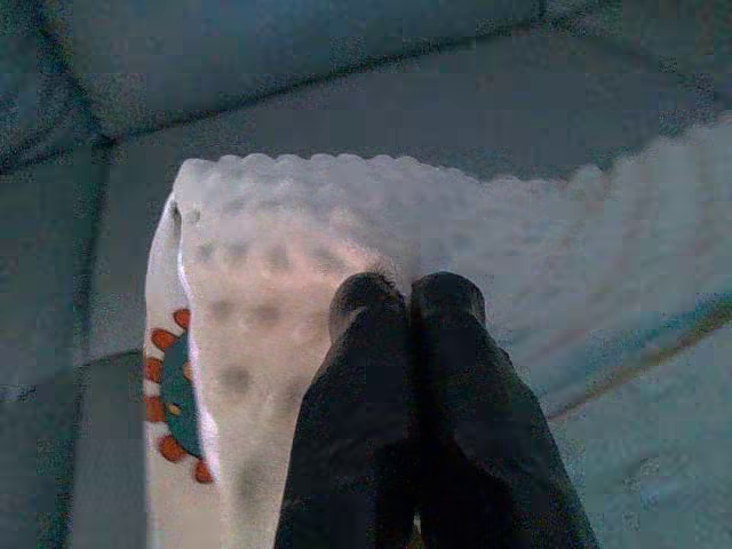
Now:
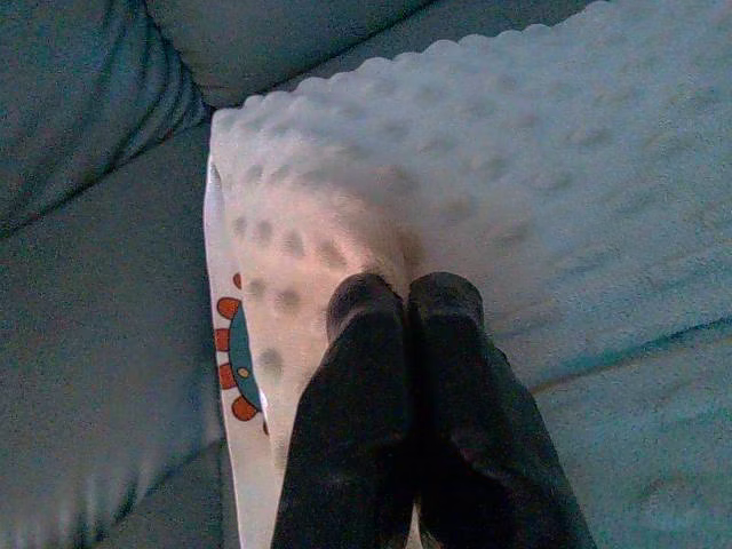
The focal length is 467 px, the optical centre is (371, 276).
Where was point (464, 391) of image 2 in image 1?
on the gripper
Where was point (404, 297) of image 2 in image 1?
on the gripper
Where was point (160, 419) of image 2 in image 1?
[12, 347]
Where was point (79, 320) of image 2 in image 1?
out of view
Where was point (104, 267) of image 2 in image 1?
out of view
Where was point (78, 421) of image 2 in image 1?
out of view
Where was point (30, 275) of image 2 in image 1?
out of view
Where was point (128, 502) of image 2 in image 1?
out of view
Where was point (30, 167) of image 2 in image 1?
out of view
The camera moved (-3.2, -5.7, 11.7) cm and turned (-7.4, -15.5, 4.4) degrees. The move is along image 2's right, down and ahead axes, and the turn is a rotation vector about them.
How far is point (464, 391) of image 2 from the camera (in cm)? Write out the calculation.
Same point in image 1: it moves with the camera, so can't triangulate
Depth ≈ 6.2 cm
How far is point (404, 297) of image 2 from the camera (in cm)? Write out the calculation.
Same point in image 1: it moves with the camera, so can't triangulate
Depth ≈ 9.5 cm
